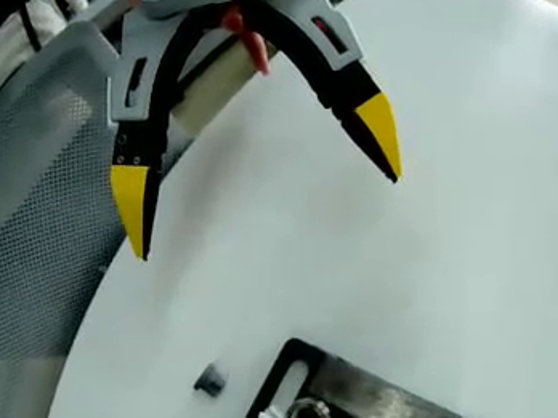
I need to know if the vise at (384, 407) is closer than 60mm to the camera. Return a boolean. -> False
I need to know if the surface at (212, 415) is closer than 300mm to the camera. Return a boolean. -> True
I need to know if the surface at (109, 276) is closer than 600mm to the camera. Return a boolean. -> True
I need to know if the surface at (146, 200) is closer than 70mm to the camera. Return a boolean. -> False
